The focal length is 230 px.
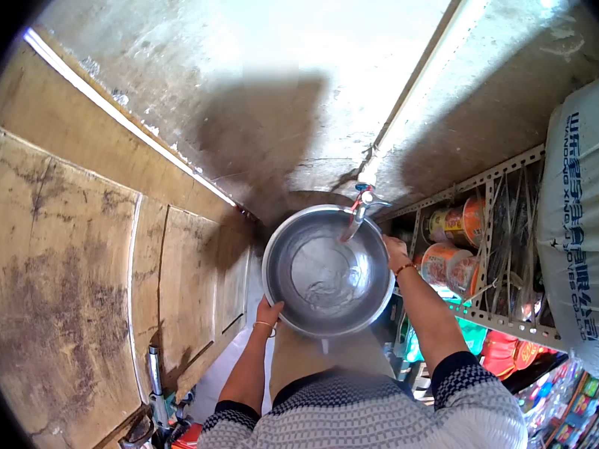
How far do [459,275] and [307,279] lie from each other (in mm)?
449

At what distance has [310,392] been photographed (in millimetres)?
284

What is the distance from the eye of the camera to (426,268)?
0.522 metres

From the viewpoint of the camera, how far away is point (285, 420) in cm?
21.2

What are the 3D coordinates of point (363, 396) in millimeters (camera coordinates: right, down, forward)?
(82, 231, 236)

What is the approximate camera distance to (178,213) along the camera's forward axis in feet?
1.593

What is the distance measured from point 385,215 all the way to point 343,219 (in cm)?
25.7

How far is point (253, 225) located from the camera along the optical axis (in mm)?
1125

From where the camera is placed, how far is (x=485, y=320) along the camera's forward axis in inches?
10.70

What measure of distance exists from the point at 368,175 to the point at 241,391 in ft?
1.652

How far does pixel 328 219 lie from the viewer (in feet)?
2.427

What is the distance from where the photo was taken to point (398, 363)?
0.705m

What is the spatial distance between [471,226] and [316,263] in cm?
47.0

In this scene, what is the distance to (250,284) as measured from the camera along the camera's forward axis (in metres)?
1.343

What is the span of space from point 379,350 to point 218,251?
0.606 m

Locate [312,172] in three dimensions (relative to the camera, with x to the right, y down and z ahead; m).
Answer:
(0.035, -0.142, 0.624)

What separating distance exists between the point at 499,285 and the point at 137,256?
60.6cm

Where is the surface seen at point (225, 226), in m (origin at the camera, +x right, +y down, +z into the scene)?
(-0.263, 0.006, 0.795)
